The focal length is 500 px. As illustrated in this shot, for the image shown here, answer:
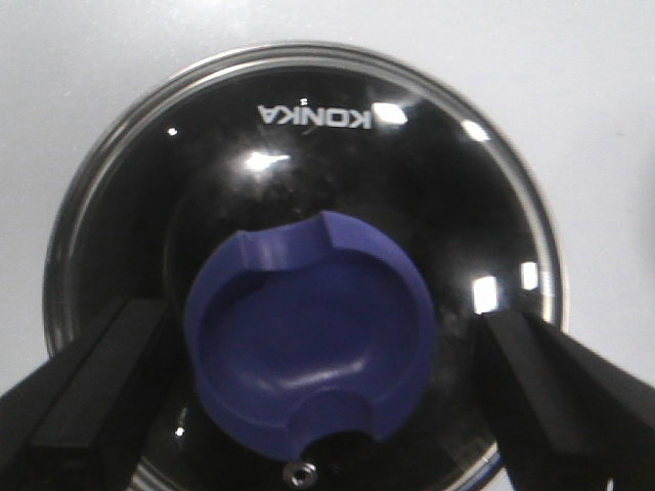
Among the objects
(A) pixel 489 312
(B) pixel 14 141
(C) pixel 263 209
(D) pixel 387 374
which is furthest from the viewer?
(B) pixel 14 141

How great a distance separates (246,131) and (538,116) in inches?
6.46

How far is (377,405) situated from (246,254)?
0.156 feet

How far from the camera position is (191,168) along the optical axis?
166mm

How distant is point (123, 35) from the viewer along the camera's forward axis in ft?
0.827

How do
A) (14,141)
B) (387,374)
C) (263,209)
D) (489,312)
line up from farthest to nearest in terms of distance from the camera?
(14,141)
(263,209)
(387,374)
(489,312)

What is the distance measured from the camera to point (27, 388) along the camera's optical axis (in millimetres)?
76

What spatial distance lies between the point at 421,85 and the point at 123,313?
0.120 meters

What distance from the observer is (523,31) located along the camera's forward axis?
25.6 cm

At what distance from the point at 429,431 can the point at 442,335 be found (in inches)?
1.27

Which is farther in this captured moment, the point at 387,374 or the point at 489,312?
the point at 387,374

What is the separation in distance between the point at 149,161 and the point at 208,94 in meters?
0.030

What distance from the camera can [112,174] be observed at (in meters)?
0.169

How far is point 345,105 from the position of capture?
0.166 meters

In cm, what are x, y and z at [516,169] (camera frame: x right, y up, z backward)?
(6.3, 1.8, -16.9)

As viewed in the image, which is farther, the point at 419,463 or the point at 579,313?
the point at 579,313

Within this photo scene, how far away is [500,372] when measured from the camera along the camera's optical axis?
0.296 ft

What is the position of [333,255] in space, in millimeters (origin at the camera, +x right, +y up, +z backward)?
(1, -8, -121)

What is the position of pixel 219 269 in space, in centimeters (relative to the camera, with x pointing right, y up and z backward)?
(-2.6, -1.1, -12.1)

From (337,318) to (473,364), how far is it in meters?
0.035

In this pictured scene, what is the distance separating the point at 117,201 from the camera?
0.557 feet

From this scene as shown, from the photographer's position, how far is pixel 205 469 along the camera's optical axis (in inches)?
6.83

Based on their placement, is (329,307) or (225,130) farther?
(225,130)
